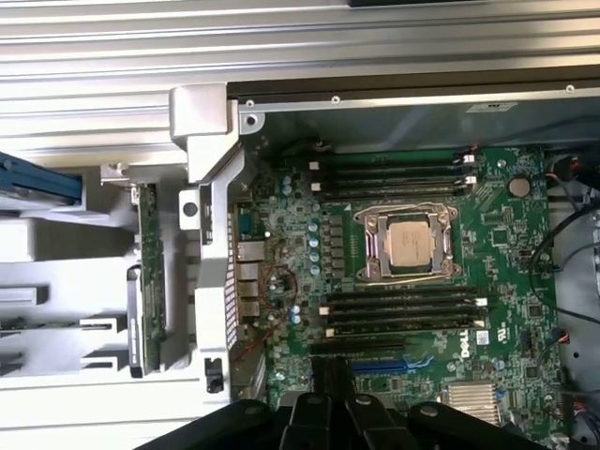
### The surface at (x=79, y=273) is how far from the camera?
0.374 m

### How far away from the viewer does the gpu seen at (x=137, y=324) sit?
0.295 m

### Looking at this photo, what's the depth of the motherboard seen at (x=422, y=308)?
0.353 m

